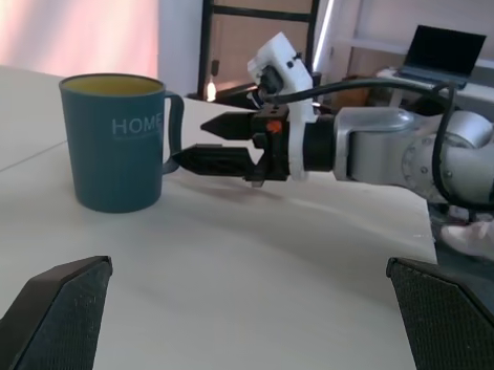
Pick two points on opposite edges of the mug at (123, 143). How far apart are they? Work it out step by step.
Actual size: about 7.6 cm
Edge pixels: (67, 143), (162, 143)
Size in the image = 162 - 67 = 95 px
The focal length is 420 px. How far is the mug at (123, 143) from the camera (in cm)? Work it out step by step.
Depth = focal length * actual size / size in the image = 420 * 7.6 / 95 = 33.6 cm
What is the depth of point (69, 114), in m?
0.316
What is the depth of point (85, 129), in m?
0.315
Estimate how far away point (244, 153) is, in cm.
36.6
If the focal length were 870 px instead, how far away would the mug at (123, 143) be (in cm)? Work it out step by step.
Depth = focal length * actual size / size in the image = 870 * 7.6 / 95 = 69.6 cm
